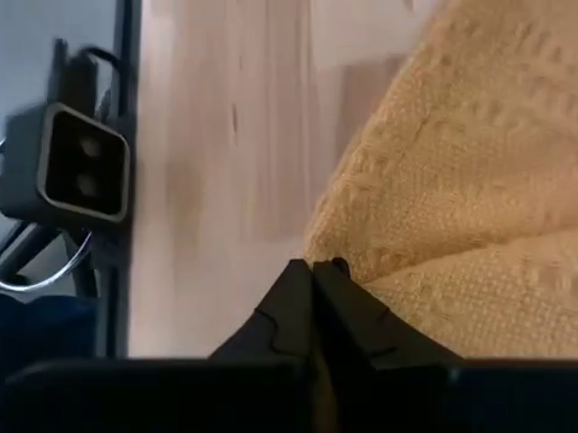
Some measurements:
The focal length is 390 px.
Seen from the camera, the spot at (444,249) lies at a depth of 13.1 cm.
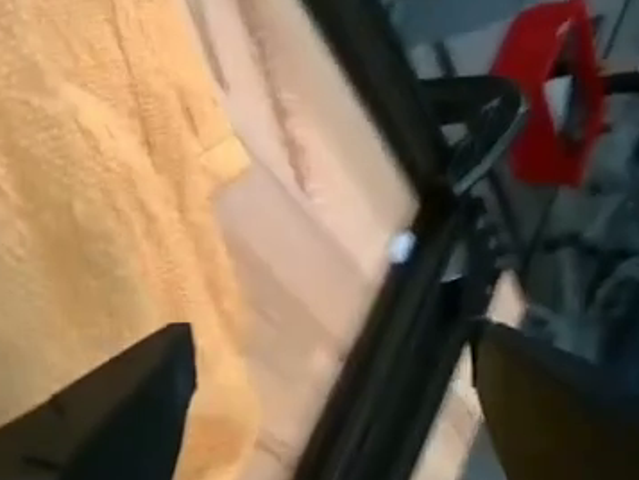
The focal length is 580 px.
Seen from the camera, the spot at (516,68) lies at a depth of 201.4 cm.
